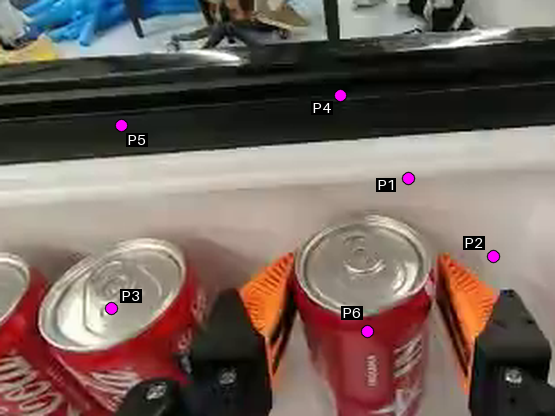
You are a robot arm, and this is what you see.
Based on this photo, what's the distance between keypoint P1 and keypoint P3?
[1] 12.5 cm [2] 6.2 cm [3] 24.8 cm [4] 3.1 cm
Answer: 1
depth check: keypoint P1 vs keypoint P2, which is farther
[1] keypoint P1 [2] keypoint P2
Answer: 2
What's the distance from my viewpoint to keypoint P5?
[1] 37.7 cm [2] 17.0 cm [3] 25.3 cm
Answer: 2
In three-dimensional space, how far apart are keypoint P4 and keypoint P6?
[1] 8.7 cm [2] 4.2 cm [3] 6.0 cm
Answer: 1
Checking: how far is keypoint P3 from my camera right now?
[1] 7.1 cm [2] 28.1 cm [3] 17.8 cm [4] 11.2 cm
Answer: 3
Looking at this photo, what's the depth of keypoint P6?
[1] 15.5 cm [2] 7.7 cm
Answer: 1
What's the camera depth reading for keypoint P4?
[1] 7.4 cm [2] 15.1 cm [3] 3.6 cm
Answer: 2
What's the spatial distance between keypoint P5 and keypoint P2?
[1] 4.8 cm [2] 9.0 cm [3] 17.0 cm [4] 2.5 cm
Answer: 3
